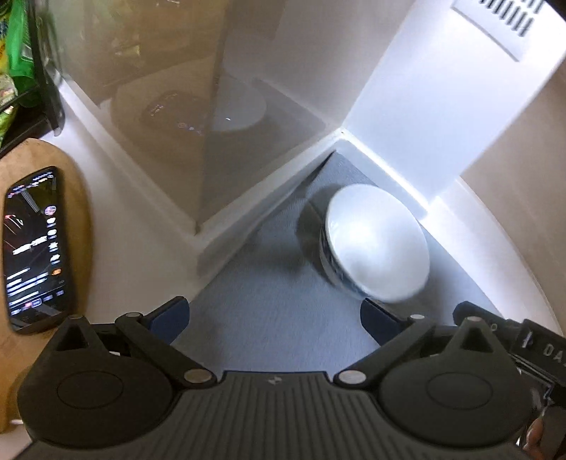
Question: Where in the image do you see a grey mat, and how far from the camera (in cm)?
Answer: (269, 318), 19.7 cm

